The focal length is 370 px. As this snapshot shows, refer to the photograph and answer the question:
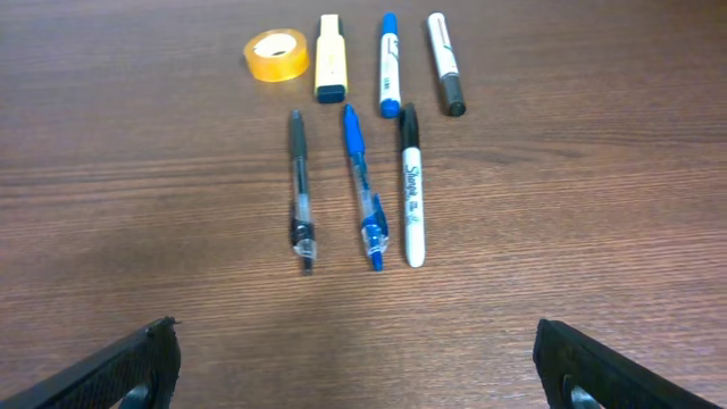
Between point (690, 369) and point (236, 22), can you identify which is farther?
point (236, 22)

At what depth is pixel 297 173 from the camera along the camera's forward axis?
0.830 ft

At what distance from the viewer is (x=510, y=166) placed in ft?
0.85

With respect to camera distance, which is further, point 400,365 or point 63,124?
point 63,124

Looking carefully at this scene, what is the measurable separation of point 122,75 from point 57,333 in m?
0.24

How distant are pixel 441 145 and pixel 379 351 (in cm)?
15.3

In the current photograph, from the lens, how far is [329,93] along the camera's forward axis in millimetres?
296

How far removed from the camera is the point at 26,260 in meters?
0.23

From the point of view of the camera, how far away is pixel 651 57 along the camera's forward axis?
0.33 metres

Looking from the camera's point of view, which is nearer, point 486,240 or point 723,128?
point 486,240

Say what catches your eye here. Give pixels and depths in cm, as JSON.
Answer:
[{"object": "Sharpie", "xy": [410, 186], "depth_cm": 23.8}, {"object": "yellow highlighter", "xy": [331, 51], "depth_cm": 32.5}, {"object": "yellow tape roll", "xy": [275, 56], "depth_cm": 31.6}, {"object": "blue marker", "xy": [389, 65], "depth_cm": 30.8}, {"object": "black pen", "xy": [299, 186], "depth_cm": 24.7}, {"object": "blue pen", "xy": [364, 186], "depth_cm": 24.4}]

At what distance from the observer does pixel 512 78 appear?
316mm

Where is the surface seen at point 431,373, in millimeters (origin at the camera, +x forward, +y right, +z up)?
(184, 35, -85)

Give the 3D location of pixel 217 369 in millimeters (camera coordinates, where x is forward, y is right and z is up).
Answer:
(188, -73, -85)

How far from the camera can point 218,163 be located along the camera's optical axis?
27.1 centimetres

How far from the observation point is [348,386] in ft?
0.60

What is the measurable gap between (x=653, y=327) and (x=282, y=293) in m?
0.20

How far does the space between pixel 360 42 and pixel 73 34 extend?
0.31m
